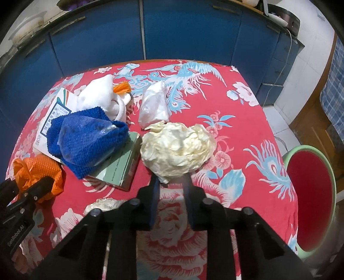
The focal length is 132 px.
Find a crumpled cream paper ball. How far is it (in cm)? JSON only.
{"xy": [179, 149], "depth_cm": 10.2}
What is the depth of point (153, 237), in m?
0.10
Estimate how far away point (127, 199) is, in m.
0.12
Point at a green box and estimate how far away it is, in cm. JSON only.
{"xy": [122, 168], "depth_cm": 10.9}
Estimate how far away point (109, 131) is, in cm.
9.3
